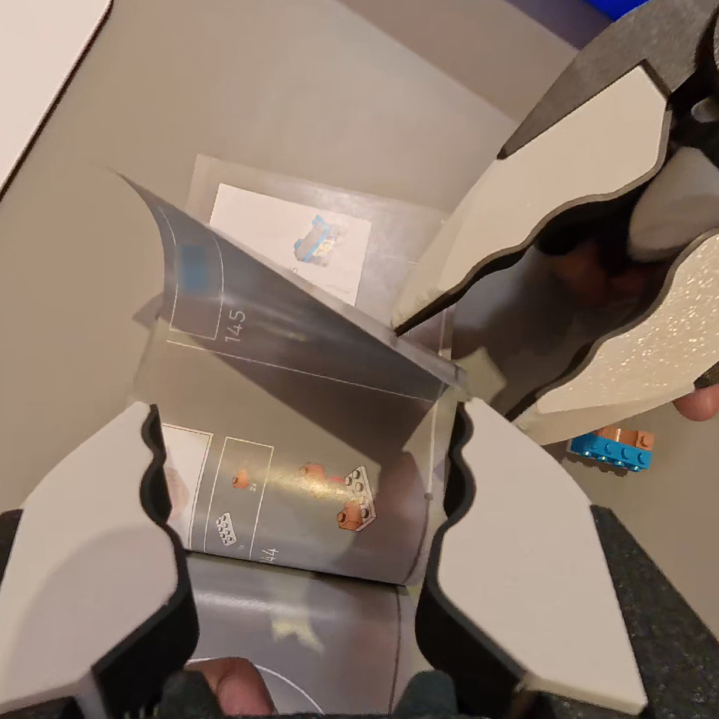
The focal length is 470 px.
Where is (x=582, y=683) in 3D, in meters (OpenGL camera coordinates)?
(0.028, -0.042, -0.058)

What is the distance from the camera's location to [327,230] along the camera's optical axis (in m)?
0.235

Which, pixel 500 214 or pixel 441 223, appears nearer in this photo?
pixel 500 214

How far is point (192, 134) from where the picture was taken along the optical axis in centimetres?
23.7

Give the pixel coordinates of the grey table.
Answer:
[267, 72]

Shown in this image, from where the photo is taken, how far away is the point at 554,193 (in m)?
0.150

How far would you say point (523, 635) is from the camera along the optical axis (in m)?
0.063

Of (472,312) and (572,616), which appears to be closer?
(572,616)

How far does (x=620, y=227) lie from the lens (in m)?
0.190

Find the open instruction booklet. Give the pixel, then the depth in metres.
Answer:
(297, 504), 0.172 metres

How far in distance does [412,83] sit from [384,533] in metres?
0.223

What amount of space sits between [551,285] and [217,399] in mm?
173

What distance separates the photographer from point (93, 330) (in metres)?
0.203

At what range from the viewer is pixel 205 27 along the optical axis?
0.828 feet

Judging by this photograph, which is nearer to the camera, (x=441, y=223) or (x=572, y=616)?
(x=572, y=616)

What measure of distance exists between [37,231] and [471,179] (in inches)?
8.15

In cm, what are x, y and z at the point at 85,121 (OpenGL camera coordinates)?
(-12.9, 10.8, -22.8)

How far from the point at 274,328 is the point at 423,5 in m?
0.196

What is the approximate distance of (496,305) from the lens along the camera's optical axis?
0.244 meters
